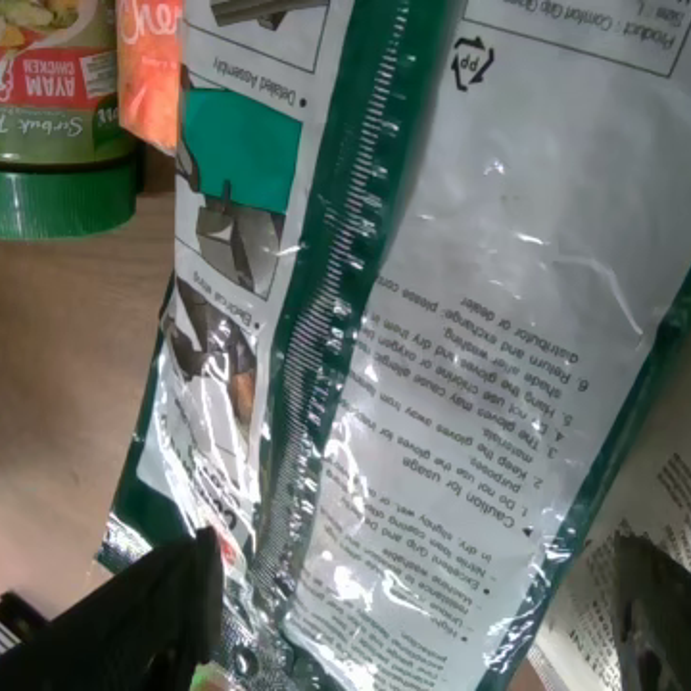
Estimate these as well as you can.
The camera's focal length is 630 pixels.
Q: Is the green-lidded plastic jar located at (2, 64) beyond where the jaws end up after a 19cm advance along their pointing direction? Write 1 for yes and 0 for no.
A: 0
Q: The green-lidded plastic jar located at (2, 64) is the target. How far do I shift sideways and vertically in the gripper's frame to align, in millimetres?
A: Left by 110mm, up by 71mm
